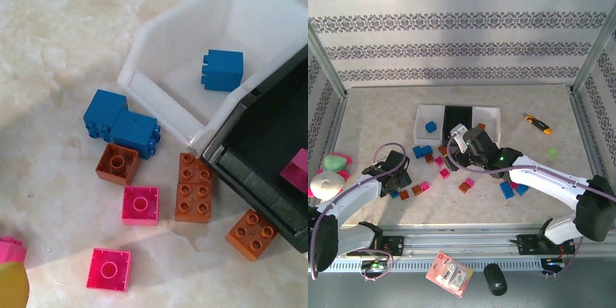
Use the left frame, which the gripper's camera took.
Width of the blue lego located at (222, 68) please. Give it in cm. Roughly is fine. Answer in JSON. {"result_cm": 4}
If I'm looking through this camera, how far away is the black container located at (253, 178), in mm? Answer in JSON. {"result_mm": 260}
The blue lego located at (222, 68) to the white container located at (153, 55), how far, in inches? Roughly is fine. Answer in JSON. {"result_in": 3}
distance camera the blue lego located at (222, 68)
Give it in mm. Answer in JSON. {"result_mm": 324}
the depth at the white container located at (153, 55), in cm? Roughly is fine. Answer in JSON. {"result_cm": 32}
